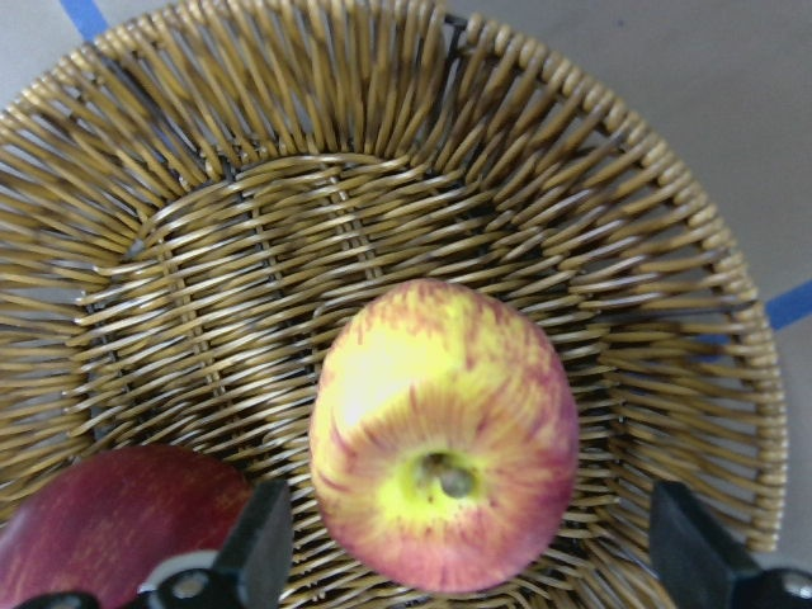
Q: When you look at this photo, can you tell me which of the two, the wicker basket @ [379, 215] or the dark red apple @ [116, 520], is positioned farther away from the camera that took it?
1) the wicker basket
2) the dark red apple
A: 1) the wicker basket
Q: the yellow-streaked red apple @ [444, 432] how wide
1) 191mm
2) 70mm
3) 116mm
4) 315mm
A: 2) 70mm
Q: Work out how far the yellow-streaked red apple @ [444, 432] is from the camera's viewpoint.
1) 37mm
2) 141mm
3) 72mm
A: 2) 141mm
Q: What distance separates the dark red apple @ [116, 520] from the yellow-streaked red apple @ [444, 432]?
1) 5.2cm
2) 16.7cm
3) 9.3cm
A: 3) 9.3cm
